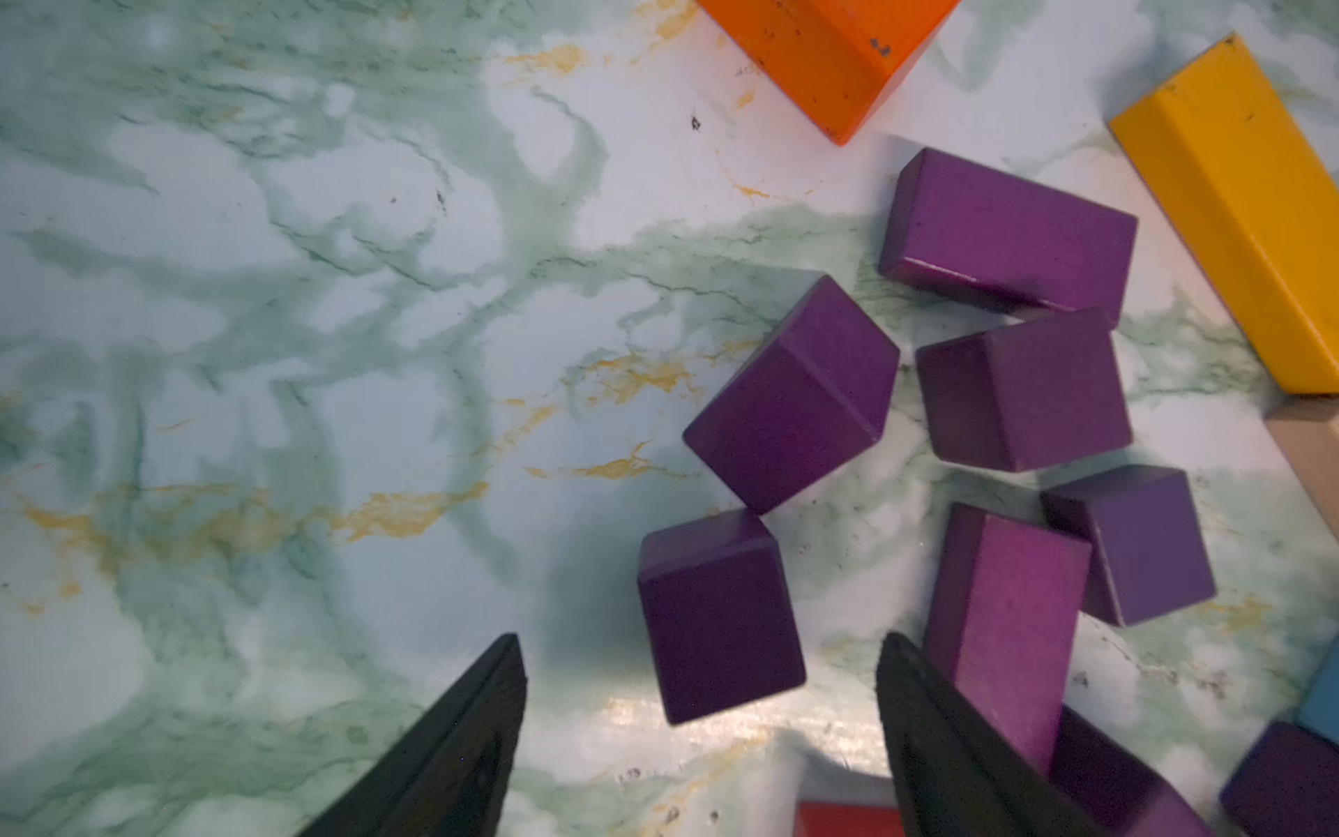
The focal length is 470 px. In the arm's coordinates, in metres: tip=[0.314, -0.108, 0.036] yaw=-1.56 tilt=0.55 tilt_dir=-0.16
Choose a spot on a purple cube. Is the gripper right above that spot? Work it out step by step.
Purple cube: pixel (725, 602)
Spot straight below the gripper: (692, 657)
Gap right in the image ≈ 0.007 m
Gap up in the image ≈ 0.010 m
Image right, in the arm's axes = (cos(yaw), sin(yaw)) = (cos(-1.56), sin(-1.56)) = (0.011, -1.000)
Image up, in the arm's axes = (-sin(yaw), cos(yaw)) = (1.000, 0.011)
Move = gap right · image right + gap up · image up = 0.007 · (0.011, -1.000) + 0.010 · (1.000, 0.011) = (0.010, -0.007) m
New position = tip + move = (0.314, -0.108) + (0.010, -0.007) = (0.324, -0.115) m
Length of the move = √(0.010² + (-0.007)²) = 0.012 m
Lined up (within 0.02 m)? 0.012 < 0.02, so yes
